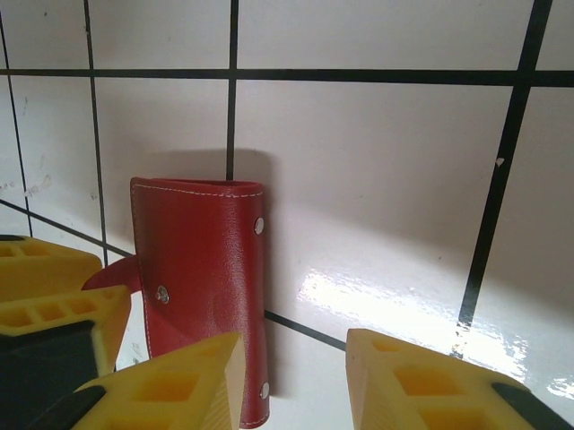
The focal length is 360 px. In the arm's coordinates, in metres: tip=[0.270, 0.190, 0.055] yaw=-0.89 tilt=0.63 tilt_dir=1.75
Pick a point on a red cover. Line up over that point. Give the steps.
Red cover: pixel (198, 235)
Where the gripper would land: (359, 292)
Gap right in the image ~ -0.058 m
Gap up in the image ~ 0.021 m
Image right, in the arm's axes = (cos(yaw), sin(yaw)) = (cos(-0.89), sin(-0.89)) = (0.629, -0.777)
Image up, in the arm's axes = (-sin(yaw), cos(yaw)) = (0.777, 0.629)
Move = gap right * image right + gap up * image up = -0.058 * (0.629, -0.777) + 0.021 * (0.777, 0.629) = (-0.020, 0.058) m
Goal = tip + move = (0.270, 0.190) + (-0.020, 0.058) = (0.250, 0.248) m
Distance to move = sqrt((-0.020)**2 + 0.058**2) = 0.061 m
Already lined up (within 0.02 m)? 0.061 >= 0.02, so no
